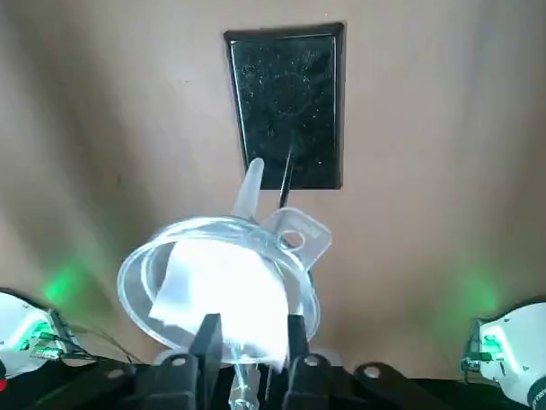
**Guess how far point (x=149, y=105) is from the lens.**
roughly 18.2 in

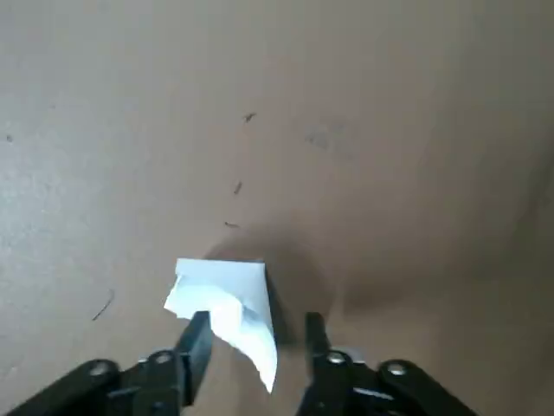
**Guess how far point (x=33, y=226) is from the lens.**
roughly 6.8 in

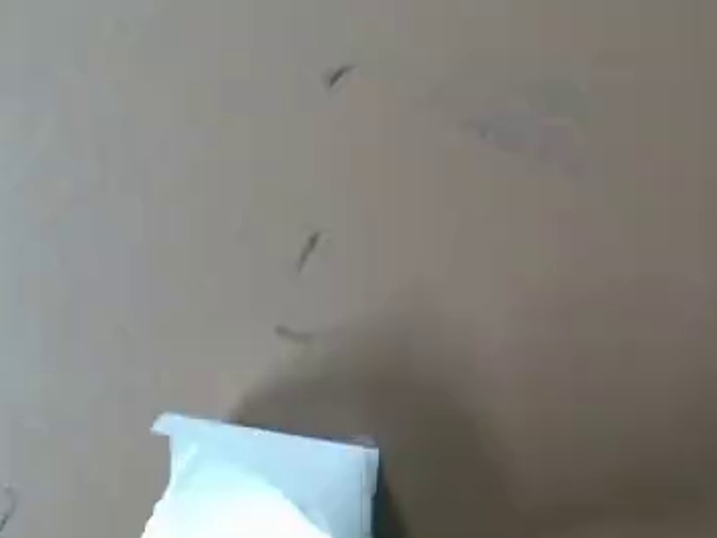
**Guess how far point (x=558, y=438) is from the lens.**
roughly 6.6 in

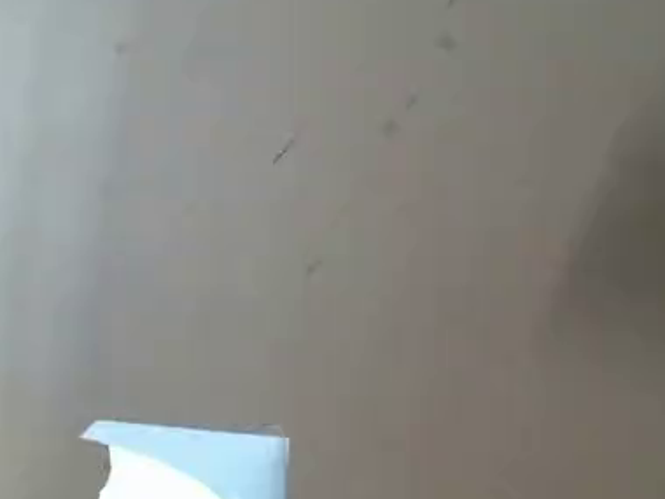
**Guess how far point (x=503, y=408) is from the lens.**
roughly 13.4 in

